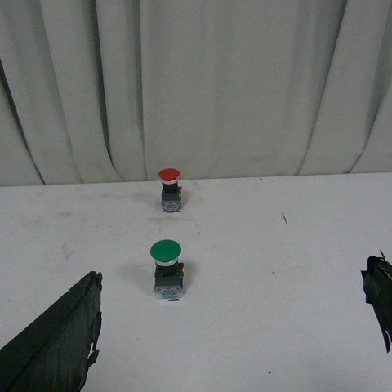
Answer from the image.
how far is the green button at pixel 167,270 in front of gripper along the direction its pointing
Roughly 0.227 meters.

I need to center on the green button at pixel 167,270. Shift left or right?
Hmm, left.

